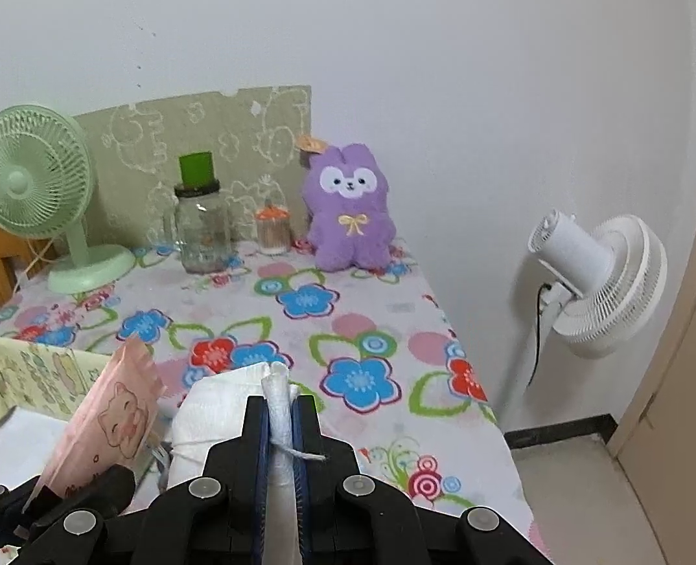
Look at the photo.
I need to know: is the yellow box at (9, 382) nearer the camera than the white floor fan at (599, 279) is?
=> Yes.
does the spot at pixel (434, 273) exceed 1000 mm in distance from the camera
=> No.
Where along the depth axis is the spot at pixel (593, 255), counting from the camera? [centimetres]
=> I'd say 62.2 cm.
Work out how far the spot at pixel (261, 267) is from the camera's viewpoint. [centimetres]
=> Roughly 62.4 cm from the viewpoint.
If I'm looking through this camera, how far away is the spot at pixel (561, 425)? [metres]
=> The depth is 1.138 m.
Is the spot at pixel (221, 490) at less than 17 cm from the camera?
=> Yes.
